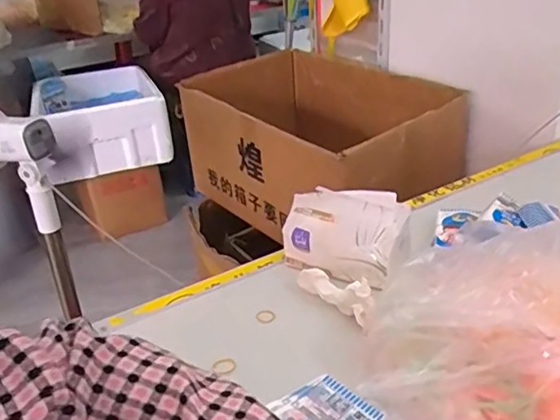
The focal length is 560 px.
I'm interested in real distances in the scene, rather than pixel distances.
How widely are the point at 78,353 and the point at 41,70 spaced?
239.3 centimetres

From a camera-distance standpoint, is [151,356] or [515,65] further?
[515,65]

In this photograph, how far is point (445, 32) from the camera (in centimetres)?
125.6

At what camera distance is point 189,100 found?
1094 millimetres

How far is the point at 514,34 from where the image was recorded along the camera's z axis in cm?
128.8

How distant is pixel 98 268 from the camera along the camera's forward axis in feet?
5.948

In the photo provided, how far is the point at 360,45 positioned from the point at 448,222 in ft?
2.350

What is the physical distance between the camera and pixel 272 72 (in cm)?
129.0

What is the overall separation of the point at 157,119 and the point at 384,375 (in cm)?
140.9

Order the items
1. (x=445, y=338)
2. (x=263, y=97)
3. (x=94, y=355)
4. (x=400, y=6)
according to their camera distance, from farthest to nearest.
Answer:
(x=263, y=97) → (x=400, y=6) → (x=445, y=338) → (x=94, y=355)

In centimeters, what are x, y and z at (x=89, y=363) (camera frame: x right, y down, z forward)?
(-10.9, 8.8, 31.8)

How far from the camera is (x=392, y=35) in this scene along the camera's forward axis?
1198mm

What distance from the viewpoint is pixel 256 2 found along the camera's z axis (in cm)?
244.7

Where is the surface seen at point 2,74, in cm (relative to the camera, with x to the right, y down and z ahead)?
(-104.6, -51.0, 209.7)

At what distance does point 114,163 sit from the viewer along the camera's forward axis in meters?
1.690

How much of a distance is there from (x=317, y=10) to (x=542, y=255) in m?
1.061

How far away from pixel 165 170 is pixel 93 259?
1.226 ft

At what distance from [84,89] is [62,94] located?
73 mm

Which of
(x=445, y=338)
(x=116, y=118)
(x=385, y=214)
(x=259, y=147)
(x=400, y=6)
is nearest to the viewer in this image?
(x=445, y=338)

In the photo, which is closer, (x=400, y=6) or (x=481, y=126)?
(x=400, y=6)

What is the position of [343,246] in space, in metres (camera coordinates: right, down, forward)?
(0.069, 0.040, 0.609)

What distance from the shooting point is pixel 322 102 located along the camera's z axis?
1.308 meters
